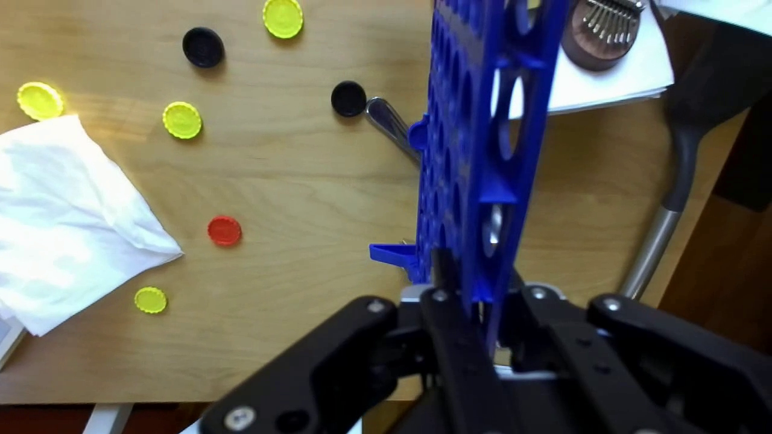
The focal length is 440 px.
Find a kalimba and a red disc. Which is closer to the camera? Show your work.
Kalimba: pixel (594, 42), depth ≈ 32.6 cm
Red disc: pixel (224, 231), depth ≈ 44.6 cm
Comparison: 32.6 < 44.6
Closer: kalimba
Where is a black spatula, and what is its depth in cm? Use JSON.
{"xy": [684, 158], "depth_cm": 42.9}
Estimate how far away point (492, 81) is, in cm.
10.3
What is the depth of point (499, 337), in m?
0.140
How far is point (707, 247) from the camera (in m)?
1.448
